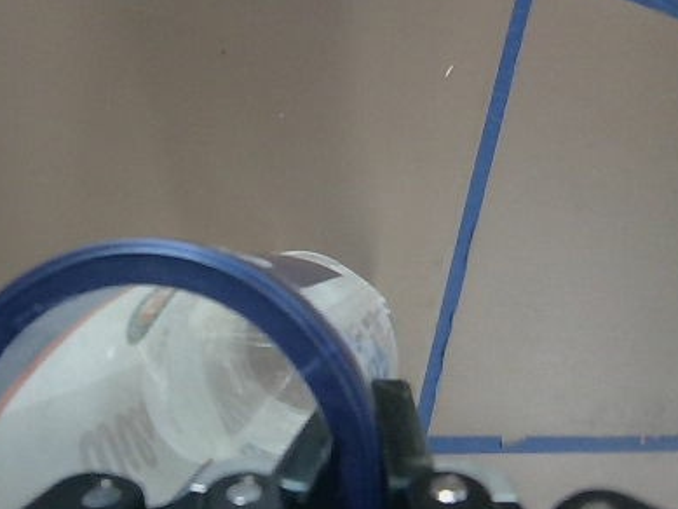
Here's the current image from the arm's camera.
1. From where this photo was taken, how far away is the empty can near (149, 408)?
8.5 inches.
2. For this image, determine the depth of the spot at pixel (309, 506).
4.9 inches.
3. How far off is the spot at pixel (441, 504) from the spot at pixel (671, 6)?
14.9 inches.
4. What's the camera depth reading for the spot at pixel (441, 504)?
4.4 inches.
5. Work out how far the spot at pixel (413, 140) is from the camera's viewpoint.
14.4 inches.
